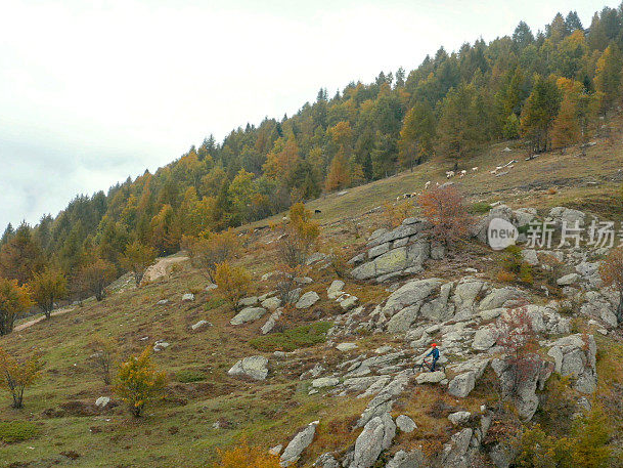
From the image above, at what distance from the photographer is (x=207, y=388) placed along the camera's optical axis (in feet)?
86.3

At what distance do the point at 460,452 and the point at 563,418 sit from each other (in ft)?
24.1

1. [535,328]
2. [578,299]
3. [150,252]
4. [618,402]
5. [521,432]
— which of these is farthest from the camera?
[150,252]

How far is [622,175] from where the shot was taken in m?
54.2

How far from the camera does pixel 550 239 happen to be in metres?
38.6

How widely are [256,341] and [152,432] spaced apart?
12688mm

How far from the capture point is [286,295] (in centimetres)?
3930

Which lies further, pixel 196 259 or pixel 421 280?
pixel 196 259

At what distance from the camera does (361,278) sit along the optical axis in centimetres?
4015

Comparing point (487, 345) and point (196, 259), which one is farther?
point (196, 259)

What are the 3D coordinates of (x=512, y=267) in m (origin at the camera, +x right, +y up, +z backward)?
(17.65, -3.00, -33.49)

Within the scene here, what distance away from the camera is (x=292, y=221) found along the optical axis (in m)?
48.3

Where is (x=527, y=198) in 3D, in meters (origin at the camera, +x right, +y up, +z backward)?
(28.70, 4.72, -50.64)

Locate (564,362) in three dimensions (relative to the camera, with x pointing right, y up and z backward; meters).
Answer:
(14.25, -7.24, -21.50)

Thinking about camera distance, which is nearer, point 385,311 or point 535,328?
point 535,328

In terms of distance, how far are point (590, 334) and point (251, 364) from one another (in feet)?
76.4

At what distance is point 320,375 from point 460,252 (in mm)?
21441

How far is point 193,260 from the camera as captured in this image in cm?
6055

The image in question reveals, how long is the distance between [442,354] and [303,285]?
21.1 metres

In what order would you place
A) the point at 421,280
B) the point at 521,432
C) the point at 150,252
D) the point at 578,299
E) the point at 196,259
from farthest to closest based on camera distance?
the point at 150,252 > the point at 196,259 > the point at 421,280 > the point at 578,299 > the point at 521,432

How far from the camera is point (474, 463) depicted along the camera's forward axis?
16.2 metres

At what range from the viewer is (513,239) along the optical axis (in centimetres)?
3989

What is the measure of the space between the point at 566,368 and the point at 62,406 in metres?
30.8
